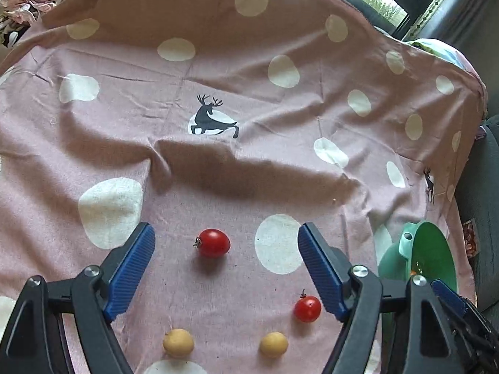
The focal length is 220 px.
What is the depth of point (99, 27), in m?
0.310
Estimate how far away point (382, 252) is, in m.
0.265
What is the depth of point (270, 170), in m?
0.249
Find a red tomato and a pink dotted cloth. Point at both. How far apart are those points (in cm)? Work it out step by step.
Red tomato: at (213, 243), depth ≈ 19.3 cm
Pink dotted cloth: at (229, 148), depth ≈ 23.7 cm
Gap in the image plane ≈ 8.9 cm
Depth gap = 23.7 - 19.3 = 4.4 cm
Straight-line distance = sqrt(gap in the image plane^2 + depth gap^2) = sqrt(8.9^2 + 4.4^2) = 9.9 cm
